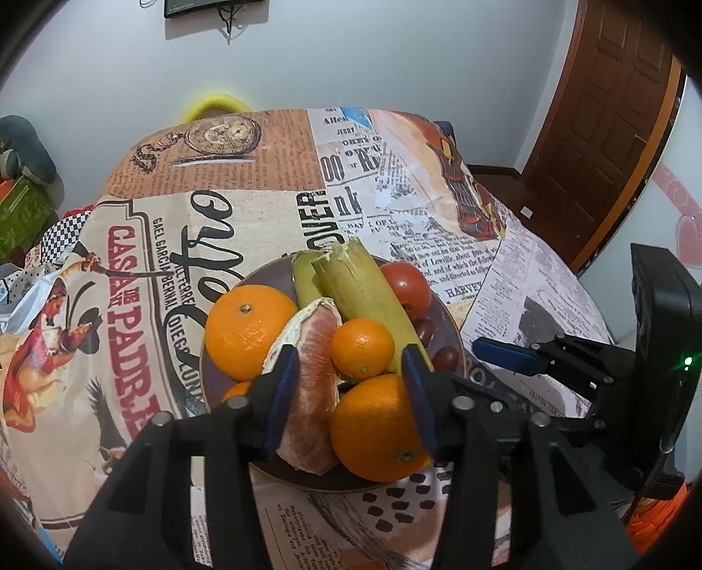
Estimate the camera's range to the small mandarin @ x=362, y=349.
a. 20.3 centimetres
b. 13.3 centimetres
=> b
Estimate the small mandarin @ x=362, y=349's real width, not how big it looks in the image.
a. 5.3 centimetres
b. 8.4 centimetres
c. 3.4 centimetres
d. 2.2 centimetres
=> c
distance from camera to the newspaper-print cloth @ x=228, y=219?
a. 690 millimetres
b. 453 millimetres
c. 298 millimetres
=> c
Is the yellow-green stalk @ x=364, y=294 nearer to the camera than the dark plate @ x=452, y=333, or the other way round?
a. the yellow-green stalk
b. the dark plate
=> a
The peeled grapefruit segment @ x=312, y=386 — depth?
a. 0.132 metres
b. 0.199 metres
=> a
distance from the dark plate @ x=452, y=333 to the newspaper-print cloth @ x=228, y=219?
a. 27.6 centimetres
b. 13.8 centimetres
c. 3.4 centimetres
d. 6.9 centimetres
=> a
